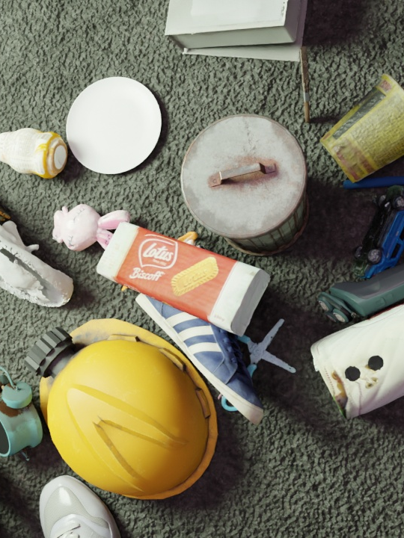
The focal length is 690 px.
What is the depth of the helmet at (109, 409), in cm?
83.9
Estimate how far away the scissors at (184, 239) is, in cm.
88.4
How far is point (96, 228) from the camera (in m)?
0.89
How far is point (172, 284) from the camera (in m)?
0.79
